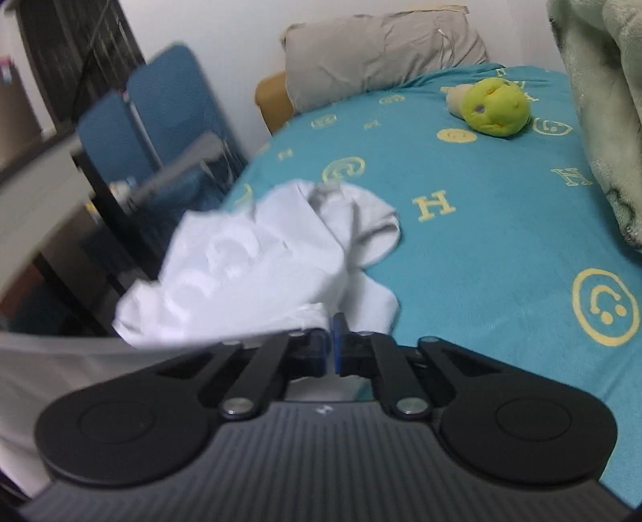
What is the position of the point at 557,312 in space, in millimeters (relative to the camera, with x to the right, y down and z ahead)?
(168, 46, 165)

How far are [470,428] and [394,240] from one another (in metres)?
0.229

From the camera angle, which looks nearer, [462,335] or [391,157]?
[462,335]

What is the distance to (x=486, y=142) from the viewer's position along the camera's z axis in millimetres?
403

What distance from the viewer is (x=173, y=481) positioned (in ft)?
0.105

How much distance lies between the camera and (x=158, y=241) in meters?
0.951

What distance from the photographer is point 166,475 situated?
3.3 cm

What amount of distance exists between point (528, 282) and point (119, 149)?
1.557m

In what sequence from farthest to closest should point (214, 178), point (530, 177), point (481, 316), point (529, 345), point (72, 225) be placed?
point (72, 225)
point (214, 178)
point (530, 177)
point (481, 316)
point (529, 345)

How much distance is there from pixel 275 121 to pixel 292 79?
176 millimetres

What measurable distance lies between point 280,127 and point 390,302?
949 millimetres

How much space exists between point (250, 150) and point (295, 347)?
1252mm

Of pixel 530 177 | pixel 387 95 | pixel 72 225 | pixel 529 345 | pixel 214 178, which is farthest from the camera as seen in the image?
pixel 72 225

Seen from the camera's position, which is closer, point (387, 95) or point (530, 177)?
point (530, 177)

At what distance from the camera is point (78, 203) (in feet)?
1.708

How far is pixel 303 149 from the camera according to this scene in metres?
0.626

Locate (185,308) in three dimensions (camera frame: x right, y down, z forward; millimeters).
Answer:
(-113, 48, 218)

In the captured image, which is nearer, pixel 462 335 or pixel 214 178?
pixel 462 335

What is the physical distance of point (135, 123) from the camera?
110.8 cm

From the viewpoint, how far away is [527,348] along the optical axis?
0.155 m

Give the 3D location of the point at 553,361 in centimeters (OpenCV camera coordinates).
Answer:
(14.5, 7.2, 14.0)

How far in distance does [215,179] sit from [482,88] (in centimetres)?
80.1

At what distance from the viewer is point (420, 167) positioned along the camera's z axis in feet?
1.288
